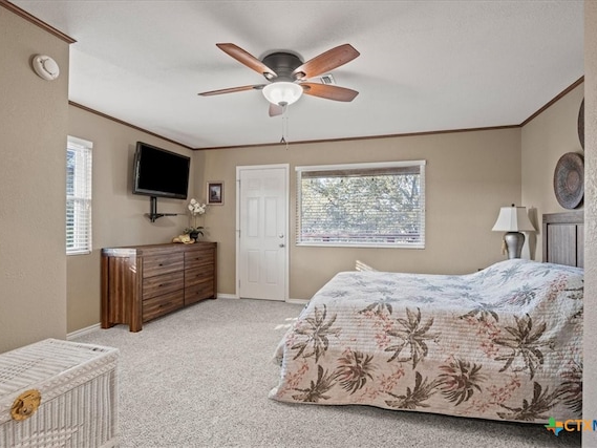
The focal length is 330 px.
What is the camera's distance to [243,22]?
197cm

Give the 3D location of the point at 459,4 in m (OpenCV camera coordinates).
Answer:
(0.88, -1.21, 1.81)

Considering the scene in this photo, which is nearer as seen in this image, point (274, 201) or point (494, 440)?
point (494, 440)

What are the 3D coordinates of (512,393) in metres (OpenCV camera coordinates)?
(1.20, 0.96, 1.85)

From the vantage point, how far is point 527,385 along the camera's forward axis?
6.02 ft

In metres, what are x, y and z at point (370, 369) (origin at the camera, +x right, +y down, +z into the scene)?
(0.45, 0.91, 2.05)

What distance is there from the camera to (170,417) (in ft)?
6.58

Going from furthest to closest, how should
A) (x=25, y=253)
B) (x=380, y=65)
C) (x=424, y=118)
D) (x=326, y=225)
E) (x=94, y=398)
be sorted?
(x=326, y=225) > (x=424, y=118) > (x=380, y=65) > (x=25, y=253) > (x=94, y=398)

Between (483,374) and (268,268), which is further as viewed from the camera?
(268,268)

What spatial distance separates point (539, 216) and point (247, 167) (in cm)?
381

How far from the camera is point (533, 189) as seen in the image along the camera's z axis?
12.0 feet

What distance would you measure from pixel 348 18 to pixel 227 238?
3.88 m

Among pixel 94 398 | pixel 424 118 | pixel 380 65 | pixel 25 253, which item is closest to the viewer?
pixel 94 398

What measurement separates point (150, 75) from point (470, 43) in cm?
239

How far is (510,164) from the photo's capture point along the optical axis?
405 centimetres

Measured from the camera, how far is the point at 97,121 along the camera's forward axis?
143 inches

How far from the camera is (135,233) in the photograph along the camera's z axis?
4.21m

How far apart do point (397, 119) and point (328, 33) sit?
6.42 feet

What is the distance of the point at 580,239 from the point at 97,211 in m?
4.62

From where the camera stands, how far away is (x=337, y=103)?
3288mm

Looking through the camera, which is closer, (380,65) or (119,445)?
(119,445)

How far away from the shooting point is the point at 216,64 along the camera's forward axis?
2.48 metres

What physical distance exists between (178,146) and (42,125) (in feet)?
10.3
